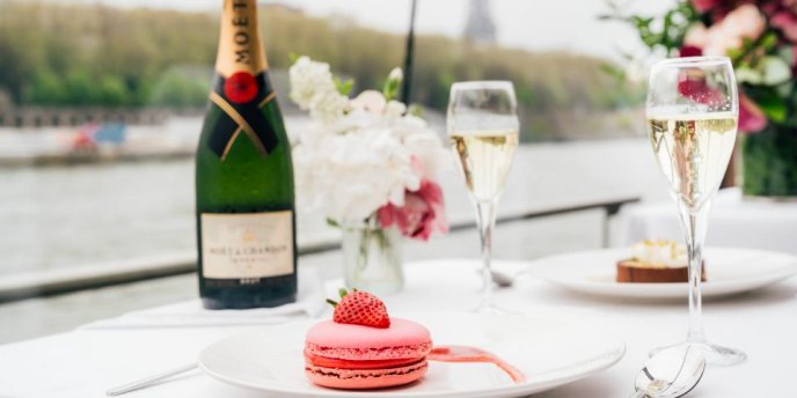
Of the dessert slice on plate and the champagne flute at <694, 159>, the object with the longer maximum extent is the champagne flute.
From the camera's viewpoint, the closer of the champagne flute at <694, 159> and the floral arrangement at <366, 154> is the champagne flute.
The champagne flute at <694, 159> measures 5 centimetres across.
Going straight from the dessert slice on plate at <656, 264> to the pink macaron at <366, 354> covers 44 centimetres.
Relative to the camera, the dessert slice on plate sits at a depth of 120 centimetres.
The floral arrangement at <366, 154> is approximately 14 centimetres in width.
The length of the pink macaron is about 8 centimetres.
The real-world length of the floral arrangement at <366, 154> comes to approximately 21 centimetres.
